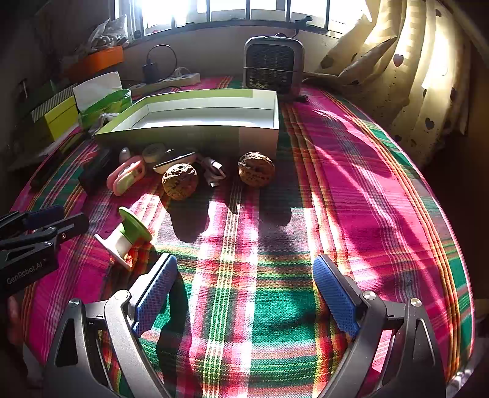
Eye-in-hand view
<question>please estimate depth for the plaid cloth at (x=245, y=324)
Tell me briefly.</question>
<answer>Close to 9.3 cm.</answer>
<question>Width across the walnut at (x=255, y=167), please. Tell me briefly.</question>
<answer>It's about 3.2 cm across.</answer>
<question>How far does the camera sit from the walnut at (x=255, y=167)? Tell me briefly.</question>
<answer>Looks like 15.0 cm.</answer>
